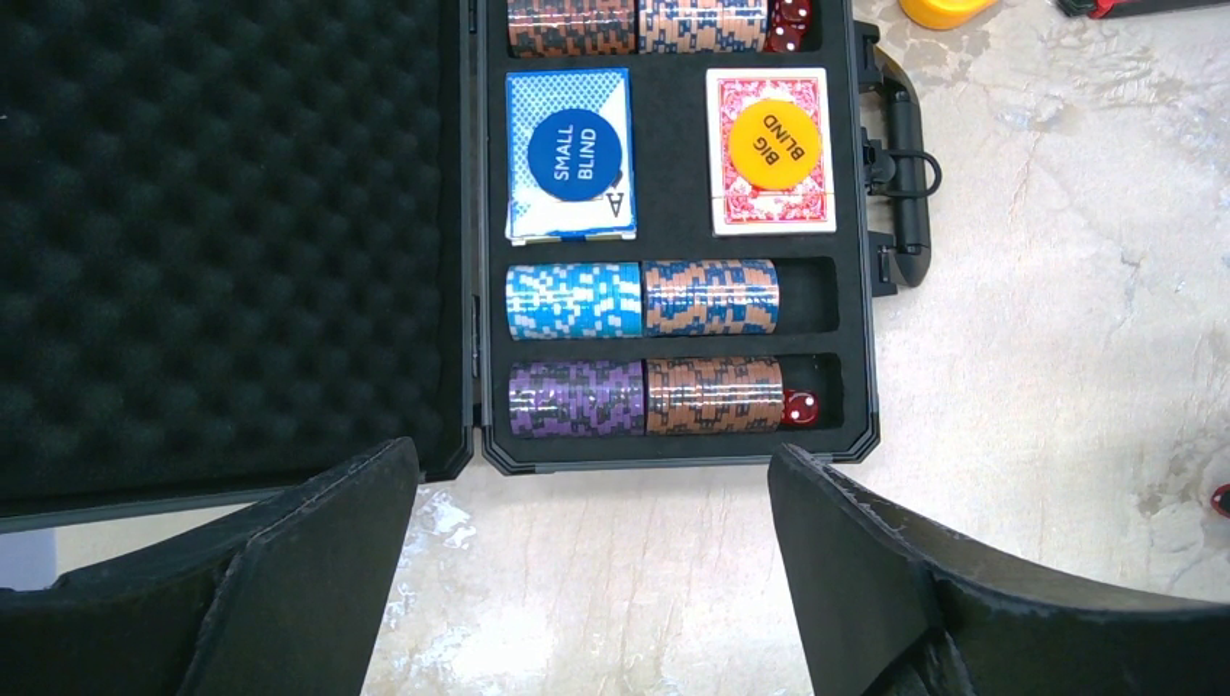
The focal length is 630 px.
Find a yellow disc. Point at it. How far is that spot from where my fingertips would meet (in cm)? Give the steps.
Where the fingertips would meet: at (591, 454), depth ≈ 14.8 cm
Yellow disc: at (775, 134), depth ≈ 33.0 cm
Forward = object depth - fingertip depth = 33.0 - 14.8 = 18.2 cm
Right of the fingertips ≈ 8.8 cm
Down from the fingertips ≈ -13.9 cm
Total distance = √(forward² + right² + down²) = √(18.2² + 8.8² + (-13.9)²) = 24.5 cm
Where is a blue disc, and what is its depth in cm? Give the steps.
Location: (575, 141)
Edges: (528, 155), (621, 155)
Size in pixels = 621 - 528 = 93 px
Real size ≈ 4.8 cm
Depth = focal length · real size / size in pixels = 630 · 4.8 / 93 = 32.5 cm
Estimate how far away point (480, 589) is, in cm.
37.0
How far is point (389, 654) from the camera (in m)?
0.366
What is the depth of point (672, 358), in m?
0.328
